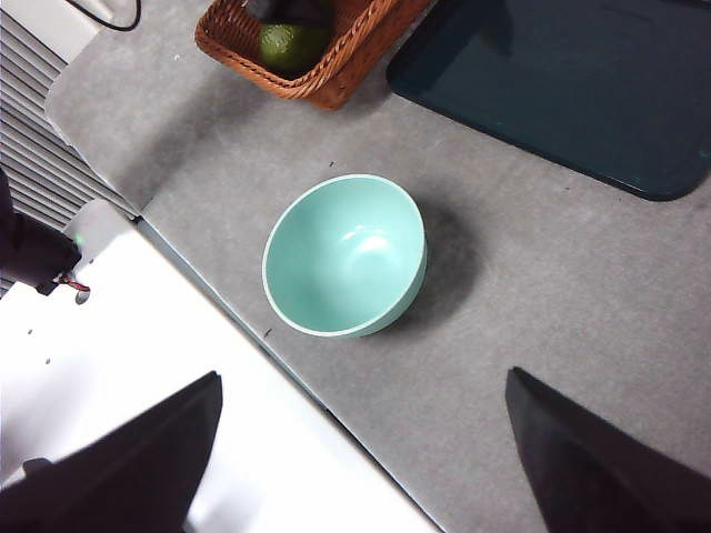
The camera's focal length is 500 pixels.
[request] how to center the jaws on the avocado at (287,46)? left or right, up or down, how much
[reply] left by 2.8 in, up by 3.6 in
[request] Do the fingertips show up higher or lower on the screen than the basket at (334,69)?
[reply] lower
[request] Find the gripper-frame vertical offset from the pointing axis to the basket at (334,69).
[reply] up by 2.9 in
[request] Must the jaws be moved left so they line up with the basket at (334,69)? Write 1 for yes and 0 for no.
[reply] 1
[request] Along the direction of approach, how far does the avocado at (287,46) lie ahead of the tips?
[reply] roughly 15.5 in
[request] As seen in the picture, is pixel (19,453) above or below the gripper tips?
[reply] below
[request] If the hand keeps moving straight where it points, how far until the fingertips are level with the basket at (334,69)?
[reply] roughly 12.8 in
